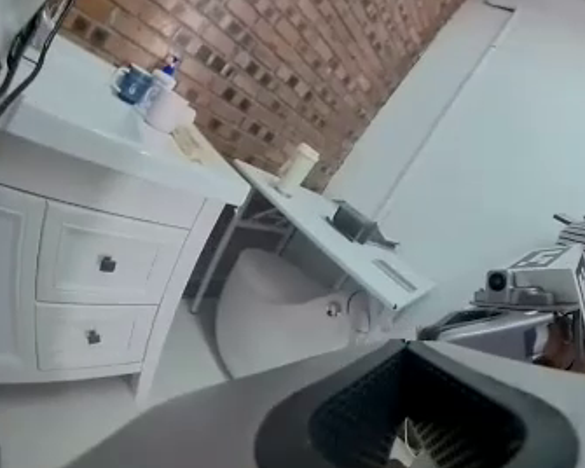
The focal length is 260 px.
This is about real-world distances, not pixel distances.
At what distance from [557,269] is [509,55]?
6.687ft

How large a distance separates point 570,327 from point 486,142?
153.9cm

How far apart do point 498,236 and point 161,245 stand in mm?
1452

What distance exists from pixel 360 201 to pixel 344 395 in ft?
5.347

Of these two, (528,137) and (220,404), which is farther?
(528,137)

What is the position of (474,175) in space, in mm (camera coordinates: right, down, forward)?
(1015, -336, 1229)

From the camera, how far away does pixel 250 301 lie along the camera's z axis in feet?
3.749

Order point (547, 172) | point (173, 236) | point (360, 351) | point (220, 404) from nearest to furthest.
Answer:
point (220, 404)
point (360, 351)
point (173, 236)
point (547, 172)

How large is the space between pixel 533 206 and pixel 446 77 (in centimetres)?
110.2

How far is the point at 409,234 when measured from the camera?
4.647ft

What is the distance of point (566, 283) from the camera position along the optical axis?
0.131 metres

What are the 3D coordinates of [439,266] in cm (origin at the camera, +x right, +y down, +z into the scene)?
(78.2, 19.6, 128.5)

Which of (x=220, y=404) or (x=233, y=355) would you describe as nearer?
(x=220, y=404)

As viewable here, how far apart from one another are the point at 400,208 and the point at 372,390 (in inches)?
60.39

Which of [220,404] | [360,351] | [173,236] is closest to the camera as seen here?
[220,404]

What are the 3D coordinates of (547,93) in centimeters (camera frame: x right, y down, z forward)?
(150.7, -90.2, 96.9)

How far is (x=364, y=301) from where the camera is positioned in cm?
90.6

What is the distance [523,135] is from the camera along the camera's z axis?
106.3 cm

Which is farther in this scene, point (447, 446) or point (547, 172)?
point (547, 172)

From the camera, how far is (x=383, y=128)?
1632mm

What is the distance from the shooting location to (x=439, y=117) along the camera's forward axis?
55.20 inches

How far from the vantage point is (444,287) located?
124.9 centimetres

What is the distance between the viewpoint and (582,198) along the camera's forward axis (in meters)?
0.820
